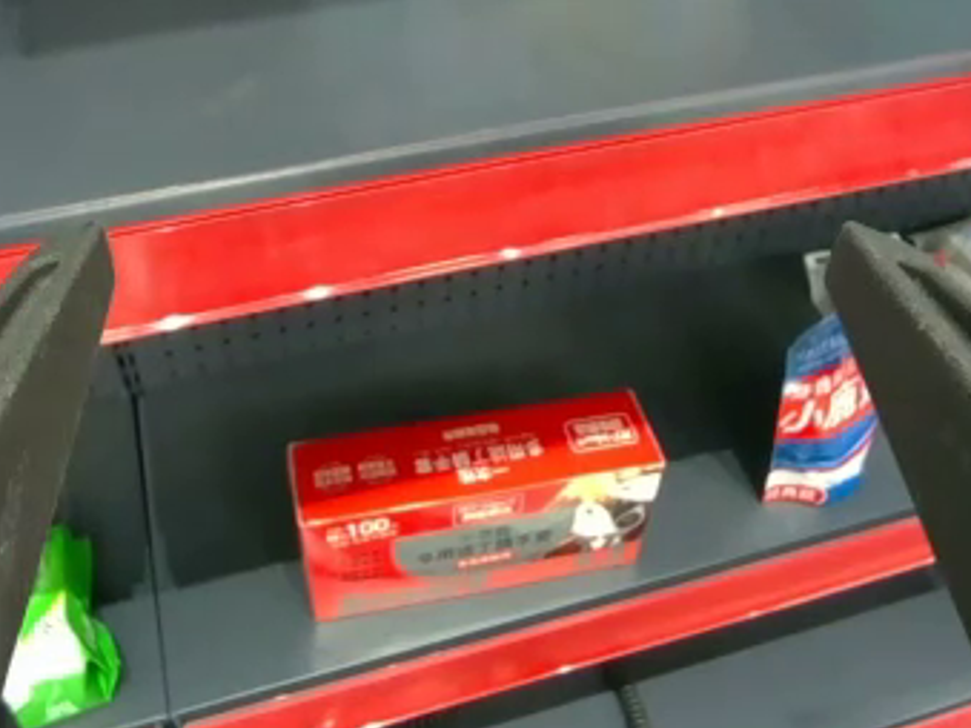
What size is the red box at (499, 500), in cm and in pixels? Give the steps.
Actual span ≈ 23.8 cm
Edge pixels: (302, 532), (661, 474)
Span in pixels = √((661 − 302)² + (532 − 474)²) = 364 px
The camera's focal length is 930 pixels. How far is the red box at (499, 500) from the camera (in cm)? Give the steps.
Depth = focal length × actual span / span in pixels = 930 × 23.8 / 364 = 60.8 cm
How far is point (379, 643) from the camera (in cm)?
64.7
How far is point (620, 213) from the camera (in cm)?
37.3
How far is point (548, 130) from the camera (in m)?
0.357
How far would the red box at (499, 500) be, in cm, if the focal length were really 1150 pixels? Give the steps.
Depth = focal length × actual span / span in pixels = 1150 × 23.8 / 364 = 75.2 cm
